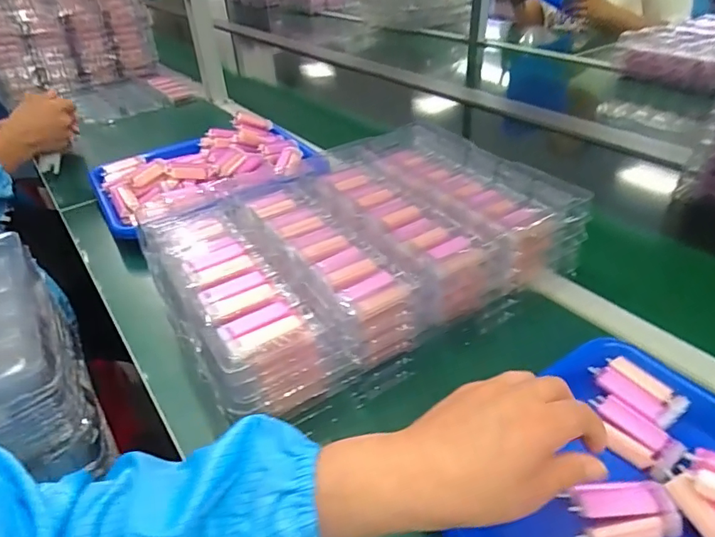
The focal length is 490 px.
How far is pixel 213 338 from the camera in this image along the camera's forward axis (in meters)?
0.369

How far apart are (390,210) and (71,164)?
2.252ft

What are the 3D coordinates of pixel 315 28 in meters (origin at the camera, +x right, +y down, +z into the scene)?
(-0.204, -1.157, 2.345)

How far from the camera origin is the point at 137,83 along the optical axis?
1.450 m

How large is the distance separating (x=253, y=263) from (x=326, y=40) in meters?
2.218

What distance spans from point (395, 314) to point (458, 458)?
0.534 feet

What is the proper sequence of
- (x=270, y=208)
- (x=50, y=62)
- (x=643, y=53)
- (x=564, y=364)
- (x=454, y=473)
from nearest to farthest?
(x=454, y=473)
(x=564, y=364)
(x=270, y=208)
(x=643, y=53)
(x=50, y=62)

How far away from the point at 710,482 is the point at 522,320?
0.227m

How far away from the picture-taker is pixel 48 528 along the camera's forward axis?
0.851ft

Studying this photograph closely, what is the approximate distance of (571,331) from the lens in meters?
0.529

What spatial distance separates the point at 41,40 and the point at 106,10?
199 mm

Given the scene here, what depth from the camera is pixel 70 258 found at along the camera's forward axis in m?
0.902

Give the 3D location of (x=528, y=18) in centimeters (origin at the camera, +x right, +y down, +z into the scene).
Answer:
(67.4, -98.5, 191.6)

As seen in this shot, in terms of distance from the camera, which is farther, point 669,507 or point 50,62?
point 50,62

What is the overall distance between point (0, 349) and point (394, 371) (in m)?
0.407

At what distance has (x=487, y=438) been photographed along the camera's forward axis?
270 mm

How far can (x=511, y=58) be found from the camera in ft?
6.255

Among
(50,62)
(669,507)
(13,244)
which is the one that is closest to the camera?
(669,507)

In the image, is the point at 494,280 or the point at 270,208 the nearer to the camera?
the point at 494,280

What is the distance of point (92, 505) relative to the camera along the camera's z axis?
0.913 ft

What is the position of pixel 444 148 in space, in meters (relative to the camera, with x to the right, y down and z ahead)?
(0.119, -0.164, 0.667)

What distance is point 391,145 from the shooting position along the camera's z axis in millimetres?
674

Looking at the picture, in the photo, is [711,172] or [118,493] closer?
[118,493]
